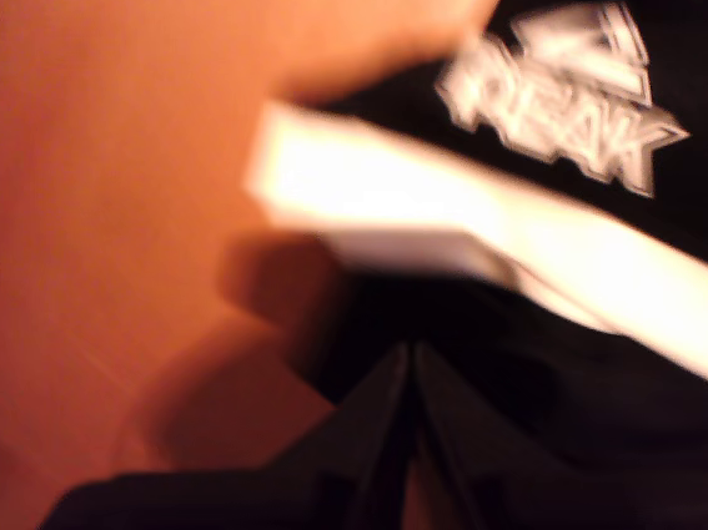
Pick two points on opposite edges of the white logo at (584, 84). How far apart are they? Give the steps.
Real span ≈ 5.8 cm
Opposite edges: (472, 43), (672, 116)
Span in the image = √((672 − 472)² + (116 − 43)²) = 213 px
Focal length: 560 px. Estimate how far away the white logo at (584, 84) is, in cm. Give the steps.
Distance = focal length × real span / span in the image = 560 × 5.8 / 213 = 15.2 cm
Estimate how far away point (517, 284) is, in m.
0.172
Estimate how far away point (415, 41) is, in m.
0.166
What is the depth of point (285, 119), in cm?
17.9
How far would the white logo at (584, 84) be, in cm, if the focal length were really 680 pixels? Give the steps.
Distance = focal length × real span / span in the image = 680 × 5.8 / 213 = 18.5 cm
